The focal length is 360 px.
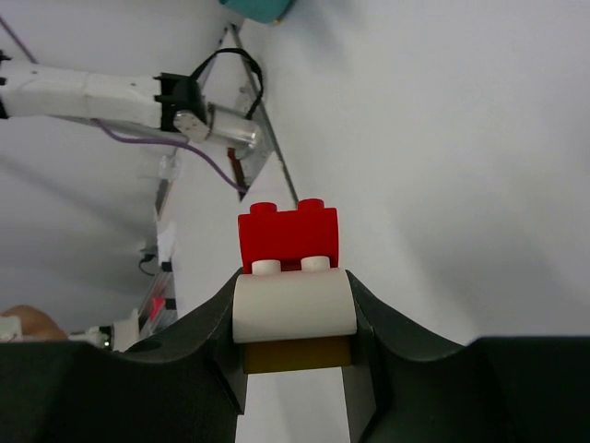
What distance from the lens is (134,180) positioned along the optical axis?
1.128 m

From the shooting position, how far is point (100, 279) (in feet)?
4.707

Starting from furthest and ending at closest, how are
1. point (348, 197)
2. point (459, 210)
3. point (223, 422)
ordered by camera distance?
point (348, 197), point (459, 210), point (223, 422)

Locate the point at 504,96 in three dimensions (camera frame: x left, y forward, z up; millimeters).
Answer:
(-161, 286, 103)

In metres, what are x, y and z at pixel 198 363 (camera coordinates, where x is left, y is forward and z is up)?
(0.020, 0.069, -0.026)

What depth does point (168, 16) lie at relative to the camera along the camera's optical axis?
30.98 inches

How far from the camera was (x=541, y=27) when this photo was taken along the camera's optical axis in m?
0.269

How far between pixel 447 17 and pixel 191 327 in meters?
0.371

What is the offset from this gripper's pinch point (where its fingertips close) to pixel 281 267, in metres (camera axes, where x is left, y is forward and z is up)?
(0.004, -0.030, 0.008)

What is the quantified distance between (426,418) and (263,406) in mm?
514

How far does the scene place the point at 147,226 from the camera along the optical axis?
4.293 ft

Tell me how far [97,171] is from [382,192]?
975mm

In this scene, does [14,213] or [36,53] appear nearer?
[36,53]

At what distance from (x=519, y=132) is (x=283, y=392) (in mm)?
401

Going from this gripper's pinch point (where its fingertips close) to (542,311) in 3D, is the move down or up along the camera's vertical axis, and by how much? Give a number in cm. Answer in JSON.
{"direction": "down", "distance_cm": 3.7}

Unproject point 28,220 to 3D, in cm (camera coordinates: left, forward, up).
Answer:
(84.5, 110.8, 1.8)

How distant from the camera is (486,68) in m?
0.301

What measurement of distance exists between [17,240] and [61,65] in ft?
2.126

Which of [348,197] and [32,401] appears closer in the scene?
[32,401]

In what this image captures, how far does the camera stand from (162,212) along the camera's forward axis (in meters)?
1.061

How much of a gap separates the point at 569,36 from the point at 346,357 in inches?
11.26

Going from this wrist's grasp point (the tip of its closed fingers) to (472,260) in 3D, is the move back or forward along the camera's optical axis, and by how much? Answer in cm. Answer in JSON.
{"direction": "forward", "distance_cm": 14.4}

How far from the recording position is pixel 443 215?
31.9 centimetres

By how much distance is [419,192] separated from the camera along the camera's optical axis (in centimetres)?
34.2

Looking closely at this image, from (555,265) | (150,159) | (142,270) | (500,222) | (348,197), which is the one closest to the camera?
(555,265)

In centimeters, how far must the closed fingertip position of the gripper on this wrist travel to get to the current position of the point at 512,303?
19.9

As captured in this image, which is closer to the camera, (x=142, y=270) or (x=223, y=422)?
(x=223, y=422)
